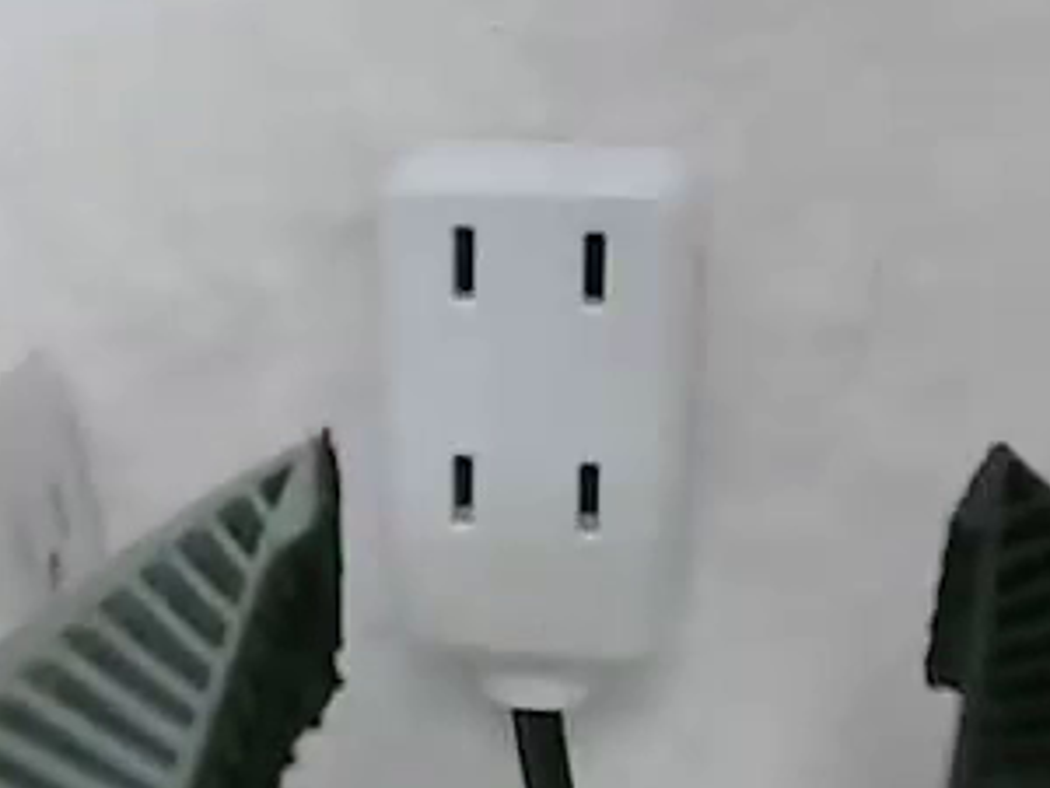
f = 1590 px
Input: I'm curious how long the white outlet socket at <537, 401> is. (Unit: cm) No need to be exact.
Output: Physically, the white outlet socket at <537, 401> is about 5 centimeters in length.
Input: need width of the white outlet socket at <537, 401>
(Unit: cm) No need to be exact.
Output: The breadth of the white outlet socket at <537, 401> is about 3 centimeters.
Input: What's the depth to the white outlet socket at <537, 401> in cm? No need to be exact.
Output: From the viewpoint of this photo, the white outlet socket at <537, 401> is 14 centimeters away.
